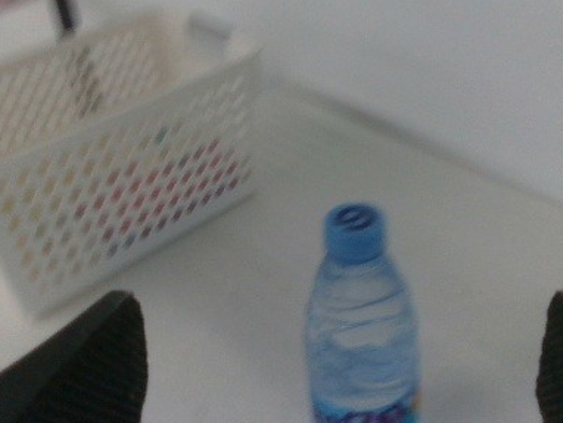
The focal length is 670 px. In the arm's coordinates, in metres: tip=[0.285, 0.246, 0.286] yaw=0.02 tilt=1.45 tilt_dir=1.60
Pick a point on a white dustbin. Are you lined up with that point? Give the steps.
White dustbin: at (93, 145)
Spot straight below the gripper: below the image
Error right in the image: about -0.181 m
Error up in the image: about 0.349 m
Image right, in the arm's axes = (cos(yaw), sin(yaw)) = (cos(0.02), sin(0.02)) = (1.000, 0.020)
Image up, in the arm's axes = (-sin(yaw), cos(yaw)) = (-0.020, 1.000)
Move = error right * image right + error up * image up = -0.181 * (1.000, 0.020) + 0.349 * (-0.020, 1.000) = (-0.188, 0.345) m
Goal = tip + move = (0.285, 0.246) + (-0.188, 0.345) = (0.097, 0.591) m
Distance to move = sqrt((-0.188)^2 + 0.345^2) = 0.393 m
Lined up (within 0.02 m)? 0.393 >= 0.02, so no
